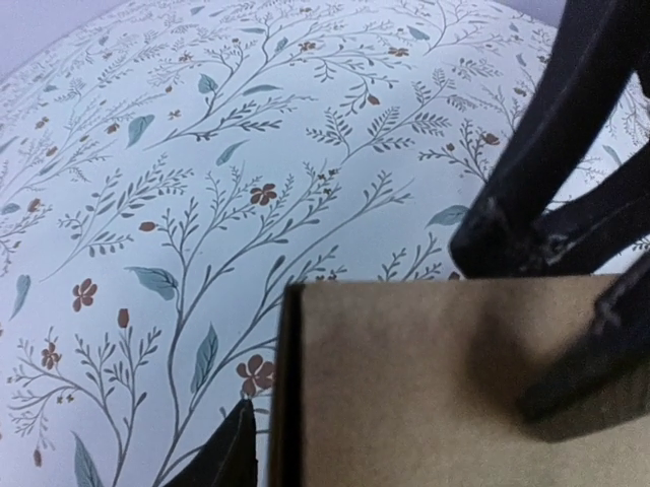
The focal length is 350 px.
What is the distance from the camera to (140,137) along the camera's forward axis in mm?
201

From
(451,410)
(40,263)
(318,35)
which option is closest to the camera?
(451,410)

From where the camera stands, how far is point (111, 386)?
0.119m

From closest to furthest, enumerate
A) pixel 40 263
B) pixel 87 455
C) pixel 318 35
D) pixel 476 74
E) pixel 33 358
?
pixel 87 455 → pixel 33 358 → pixel 40 263 → pixel 476 74 → pixel 318 35

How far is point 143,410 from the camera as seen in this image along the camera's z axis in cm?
11.5

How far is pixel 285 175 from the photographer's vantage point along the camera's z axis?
0.584 feet

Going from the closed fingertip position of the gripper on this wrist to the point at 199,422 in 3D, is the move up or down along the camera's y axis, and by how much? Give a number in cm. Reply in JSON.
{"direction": "down", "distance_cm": 1.7}

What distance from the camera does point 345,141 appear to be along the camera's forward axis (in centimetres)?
19.1

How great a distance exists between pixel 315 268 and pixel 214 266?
45mm

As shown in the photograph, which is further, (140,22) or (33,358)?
(140,22)

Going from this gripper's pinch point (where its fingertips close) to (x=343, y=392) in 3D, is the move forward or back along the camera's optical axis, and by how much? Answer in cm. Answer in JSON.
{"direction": "back", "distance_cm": 5.5}

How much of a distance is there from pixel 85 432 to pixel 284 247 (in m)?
0.124

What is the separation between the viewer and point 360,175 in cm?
17.7

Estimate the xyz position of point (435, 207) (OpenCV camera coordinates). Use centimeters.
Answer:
(5.6, -1.6, 16.6)

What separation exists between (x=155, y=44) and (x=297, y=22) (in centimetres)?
14.2

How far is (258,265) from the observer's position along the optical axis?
150 mm

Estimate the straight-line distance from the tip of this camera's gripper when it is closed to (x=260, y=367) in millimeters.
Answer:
41

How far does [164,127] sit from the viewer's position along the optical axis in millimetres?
205

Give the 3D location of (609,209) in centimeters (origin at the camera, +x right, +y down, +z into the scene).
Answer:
(5.2, -0.5, 4.8)

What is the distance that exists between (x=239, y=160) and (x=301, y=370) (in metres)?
0.162

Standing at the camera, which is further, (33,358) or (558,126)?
(33,358)

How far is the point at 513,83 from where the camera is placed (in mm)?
235

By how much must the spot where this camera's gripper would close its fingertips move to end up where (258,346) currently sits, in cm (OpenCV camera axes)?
(-2.5, -1.0, 3.8)

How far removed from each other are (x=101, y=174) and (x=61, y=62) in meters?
0.260

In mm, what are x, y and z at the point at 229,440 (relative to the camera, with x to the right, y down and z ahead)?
(-22, 47, 69)

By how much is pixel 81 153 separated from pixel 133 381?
166 millimetres

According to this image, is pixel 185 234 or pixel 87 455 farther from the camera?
pixel 185 234
